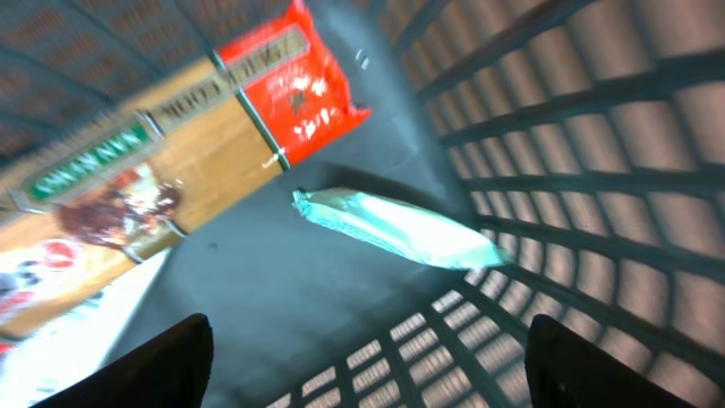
- Checking: how far is the orange spaghetti pack at column 296, row 98 from the teal packet at column 383, row 221?
- Roughly 99mm.
- Estimate the actual length of the teal packet.
- Roughly 151mm.
- how wide is the teal packet, more than 82mm?
- No.
- Where along the depth axis is the teal packet, counting from the camera?
- Roughly 246mm.
- What is the depth value of the orange spaghetti pack at column 296, row 98?
- Roughly 240mm.
